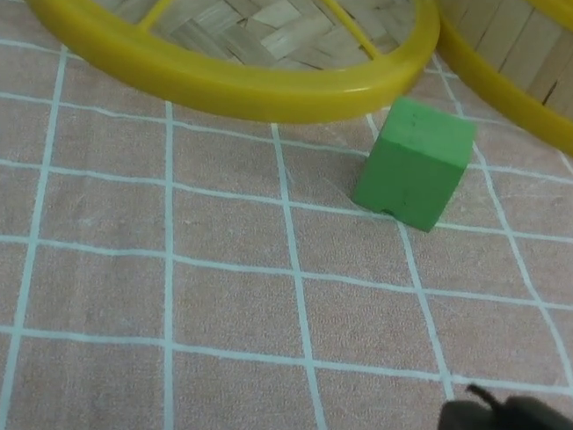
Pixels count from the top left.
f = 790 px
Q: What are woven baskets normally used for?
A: They are normally used for holding or carrying things.
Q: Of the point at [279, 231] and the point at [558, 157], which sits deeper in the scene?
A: point at [558, 157]
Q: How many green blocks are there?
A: Just one.
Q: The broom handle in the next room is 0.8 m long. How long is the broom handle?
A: 0.8 m
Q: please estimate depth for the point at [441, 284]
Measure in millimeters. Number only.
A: 317
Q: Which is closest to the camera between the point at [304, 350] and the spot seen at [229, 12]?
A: point at [304, 350]
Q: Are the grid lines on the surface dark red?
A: No, the grid lines are pale blue or whitish.
